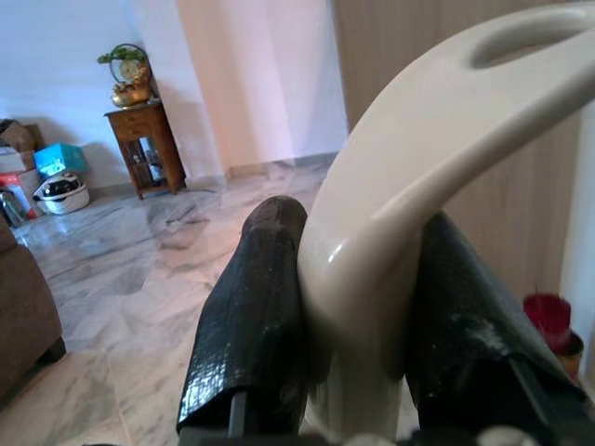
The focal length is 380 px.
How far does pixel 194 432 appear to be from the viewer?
75 millimetres

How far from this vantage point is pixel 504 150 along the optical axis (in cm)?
7.4

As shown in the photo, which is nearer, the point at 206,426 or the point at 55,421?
the point at 206,426

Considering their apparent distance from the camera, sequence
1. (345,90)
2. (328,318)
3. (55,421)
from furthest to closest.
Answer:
(55,421), (345,90), (328,318)

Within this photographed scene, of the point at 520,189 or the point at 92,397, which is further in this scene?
the point at 92,397

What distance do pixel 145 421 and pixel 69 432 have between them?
8.60 inches

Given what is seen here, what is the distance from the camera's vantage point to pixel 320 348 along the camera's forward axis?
0.066m

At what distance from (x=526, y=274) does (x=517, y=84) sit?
94.3cm

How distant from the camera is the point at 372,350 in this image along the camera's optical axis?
0.213 ft

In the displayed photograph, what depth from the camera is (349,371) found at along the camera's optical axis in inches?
2.66

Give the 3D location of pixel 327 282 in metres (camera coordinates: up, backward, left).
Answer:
(-0.011, -0.061, -0.005)

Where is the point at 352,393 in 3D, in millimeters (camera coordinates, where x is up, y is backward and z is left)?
(-34, -72, -10)

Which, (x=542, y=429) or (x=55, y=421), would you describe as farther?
(x=55, y=421)

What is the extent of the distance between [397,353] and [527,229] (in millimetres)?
893

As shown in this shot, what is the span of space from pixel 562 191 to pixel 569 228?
8.3 centimetres

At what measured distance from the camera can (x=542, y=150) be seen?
29.84 inches

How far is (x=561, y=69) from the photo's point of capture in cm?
6.3

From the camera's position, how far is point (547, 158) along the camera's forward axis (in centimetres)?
76.2

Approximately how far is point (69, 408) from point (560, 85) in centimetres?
136.9

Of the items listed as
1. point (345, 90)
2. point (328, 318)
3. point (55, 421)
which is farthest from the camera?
point (55, 421)

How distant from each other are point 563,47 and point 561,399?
68 millimetres

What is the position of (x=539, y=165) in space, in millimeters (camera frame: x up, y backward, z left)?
(107, -769, -496)

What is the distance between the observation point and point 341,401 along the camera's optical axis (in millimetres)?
73
